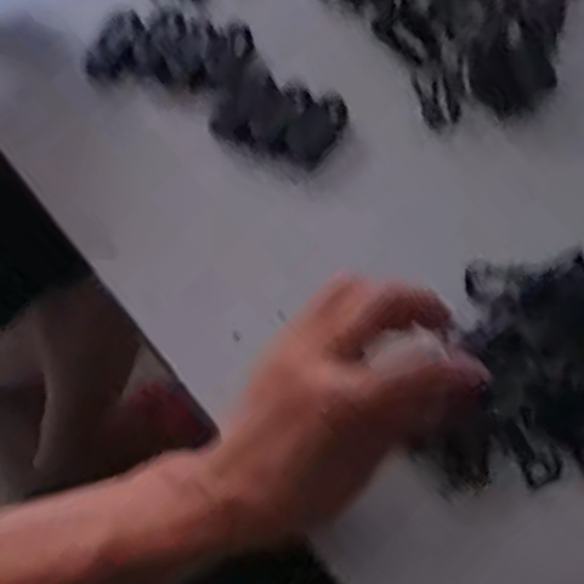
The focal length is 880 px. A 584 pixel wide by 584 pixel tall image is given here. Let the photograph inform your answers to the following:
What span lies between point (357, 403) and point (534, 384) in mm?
124

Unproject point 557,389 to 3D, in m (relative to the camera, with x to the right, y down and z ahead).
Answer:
(0.135, 0.049, 0.439)

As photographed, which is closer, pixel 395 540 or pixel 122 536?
pixel 122 536

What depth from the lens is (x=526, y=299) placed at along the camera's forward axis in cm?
46.4

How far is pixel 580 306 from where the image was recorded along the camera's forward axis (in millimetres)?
461

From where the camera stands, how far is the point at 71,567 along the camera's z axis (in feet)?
1.190

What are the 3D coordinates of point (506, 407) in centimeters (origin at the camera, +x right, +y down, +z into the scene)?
(10.9, 5.8, 43.6)

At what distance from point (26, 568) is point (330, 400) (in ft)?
0.466

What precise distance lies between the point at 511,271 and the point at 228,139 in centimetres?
18.2

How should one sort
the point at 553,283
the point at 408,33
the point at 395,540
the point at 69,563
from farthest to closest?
the point at 408,33, the point at 553,283, the point at 395,540, the point at 69,563

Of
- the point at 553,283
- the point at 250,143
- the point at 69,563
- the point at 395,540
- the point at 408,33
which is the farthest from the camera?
the point at 408,33

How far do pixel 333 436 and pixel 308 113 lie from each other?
0.236 metres

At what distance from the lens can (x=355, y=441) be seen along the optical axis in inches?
14.46

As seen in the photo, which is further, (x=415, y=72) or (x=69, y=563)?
(x=415, y=72)

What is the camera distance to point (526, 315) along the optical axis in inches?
18.07

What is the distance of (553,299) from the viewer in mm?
464

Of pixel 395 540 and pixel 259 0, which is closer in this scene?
pixel 395 540

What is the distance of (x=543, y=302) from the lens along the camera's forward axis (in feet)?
1.519

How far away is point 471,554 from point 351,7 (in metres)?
0.360

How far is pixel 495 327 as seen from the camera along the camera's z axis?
454 mm

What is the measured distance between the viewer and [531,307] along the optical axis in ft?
1.514

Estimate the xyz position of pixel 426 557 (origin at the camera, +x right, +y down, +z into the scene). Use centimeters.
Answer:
(6.5, 12.9, 41.8)

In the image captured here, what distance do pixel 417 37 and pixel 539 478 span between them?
300mm
